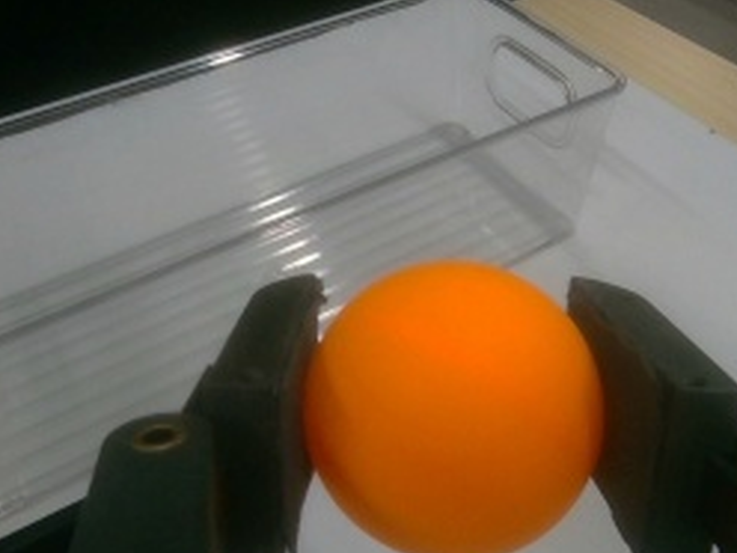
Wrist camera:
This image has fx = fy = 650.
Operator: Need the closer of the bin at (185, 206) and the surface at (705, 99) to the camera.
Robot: the bin at (185, 206)
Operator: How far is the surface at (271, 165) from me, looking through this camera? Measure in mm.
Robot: around 293mm
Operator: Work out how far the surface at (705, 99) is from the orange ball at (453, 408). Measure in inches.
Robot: around 15.0in
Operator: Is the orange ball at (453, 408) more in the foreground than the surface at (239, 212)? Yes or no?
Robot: yes
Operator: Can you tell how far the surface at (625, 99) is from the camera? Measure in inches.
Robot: around 13.7in
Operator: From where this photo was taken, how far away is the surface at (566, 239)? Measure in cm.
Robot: around 28.0cm
